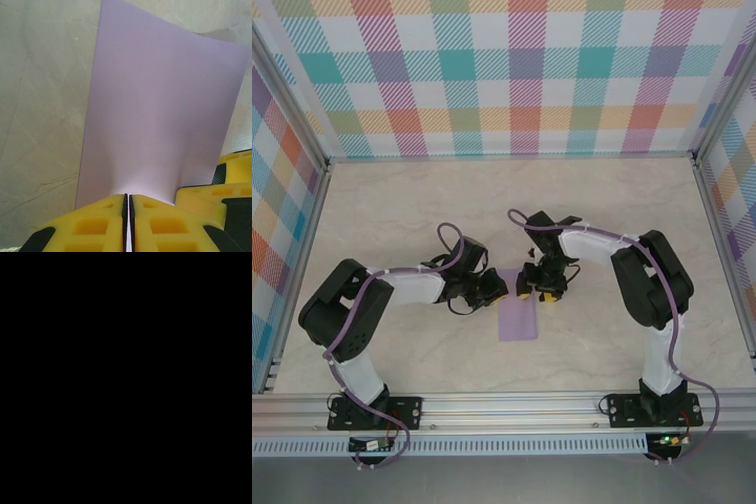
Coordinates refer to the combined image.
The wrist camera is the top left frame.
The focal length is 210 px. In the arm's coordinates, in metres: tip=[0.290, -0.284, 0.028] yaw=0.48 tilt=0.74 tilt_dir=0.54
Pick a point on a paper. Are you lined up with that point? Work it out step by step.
Paper: at (161, 116)
Where the gripper would land, going straight down: (115, 194)
Offset right in the image ≈ 0.028 m
Offset up in the image ≈ 0.033 m
Image right, in the arm's axes = (cos(yaw), sin(yaw)) = (cos(0.48), sin(0.48)) = (0.887, 0.462)
Image up, in the arm's axes = (-sin(yaw), cos(yaw)) = (-0.462, 0.887)
Move = offset right × image right + offset up × image up = 0.028 × (0.887, 0.462) + 0.033 × (-0.462, 0.887) = (0.010, 0.042) m
Target = tip + move = (0.290, -0.284) + (0.010, 0.042) = (0.300, -0.242) m
Length of the move = √(0.010² + 0.042²) = 0.043 m
Lined up (within 0.02 m)? 0.043 ≥ 0.02, so no
